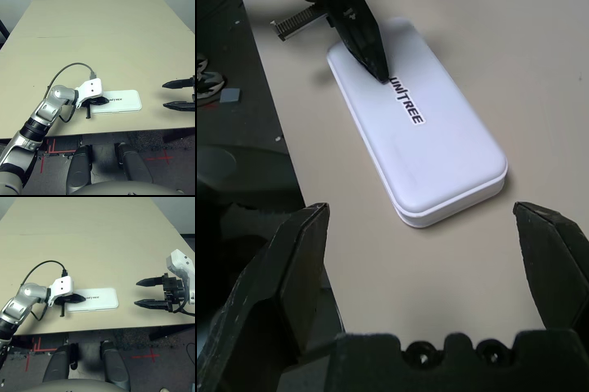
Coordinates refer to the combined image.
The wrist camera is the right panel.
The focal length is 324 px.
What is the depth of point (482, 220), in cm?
23.2
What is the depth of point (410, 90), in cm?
26.7
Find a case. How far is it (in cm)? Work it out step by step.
Pixel: (426, 131)
Endpoints: (365, 143), (463, 97)
Apparent size = √((463 - 365)² + (143 - 97)²) = 108 px
Physical size ≈ 8.8 cm
Depth = focal length · physical size / apparent size = 324 · 8.8 / 108 = 26.4 cm
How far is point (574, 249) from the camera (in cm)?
8.7
